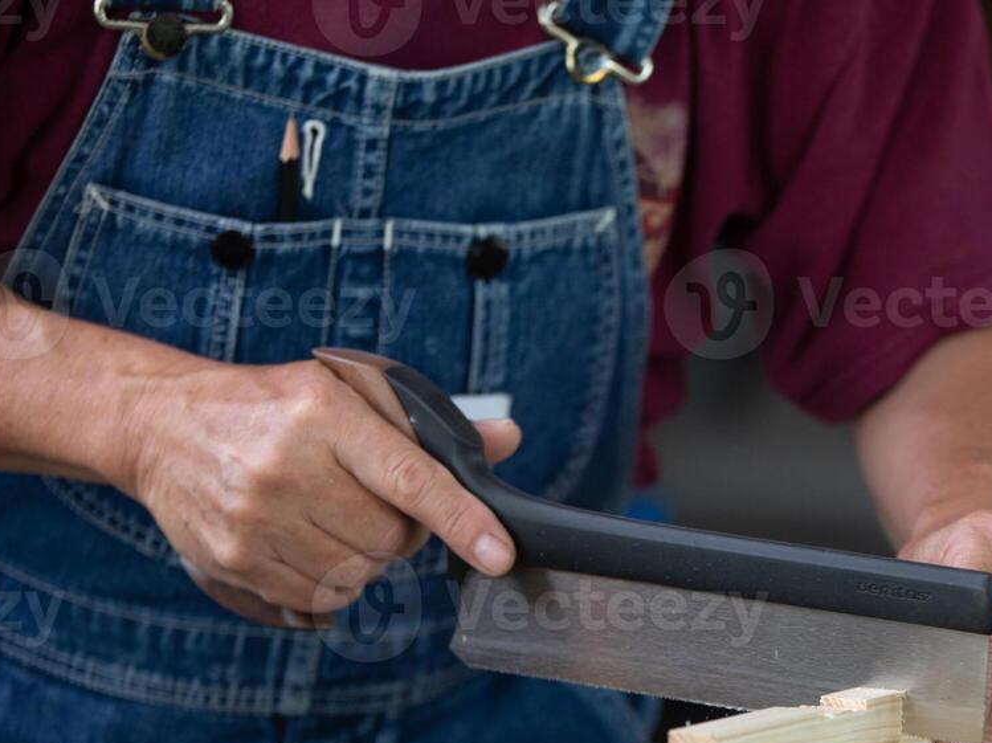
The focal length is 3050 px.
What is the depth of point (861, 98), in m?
1.394
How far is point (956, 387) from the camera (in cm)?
140.9
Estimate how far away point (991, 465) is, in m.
1.346
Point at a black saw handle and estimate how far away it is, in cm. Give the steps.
Location: (666, 542)
Edge pixels: (317, 355), (988, 635)
Size in pixels = √((988 - 317)² + (635 - 355)²) = 727 px
Actual size ≈ 26.9 cm
Depth = focal length × actual size / size in pixels = 3050 × 26.9 / 727 = 112.9 cm
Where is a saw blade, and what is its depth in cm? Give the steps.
Location: (718, 649)
Edge pixels: (461, 613), (983, 684)
Size in pixels = √((983 - 461)² + (684 - 613)²) = 527 px
Actual size ≈ 20.1 cm
Depth = focal length × actual size / size in pixels = 3050 × 20.1 / 527 = 116.3 cm
